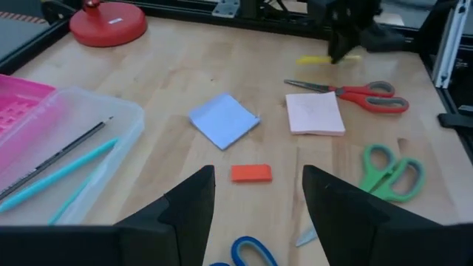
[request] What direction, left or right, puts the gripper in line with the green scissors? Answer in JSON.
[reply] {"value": "right"}
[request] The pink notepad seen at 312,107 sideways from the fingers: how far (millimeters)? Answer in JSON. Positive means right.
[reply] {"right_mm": 101}
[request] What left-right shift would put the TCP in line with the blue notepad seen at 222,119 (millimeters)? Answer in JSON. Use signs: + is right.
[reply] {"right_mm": -33}
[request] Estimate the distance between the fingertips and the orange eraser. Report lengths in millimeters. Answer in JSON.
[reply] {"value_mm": 183}
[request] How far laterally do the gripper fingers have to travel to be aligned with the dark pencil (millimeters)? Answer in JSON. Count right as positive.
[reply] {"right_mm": -250}
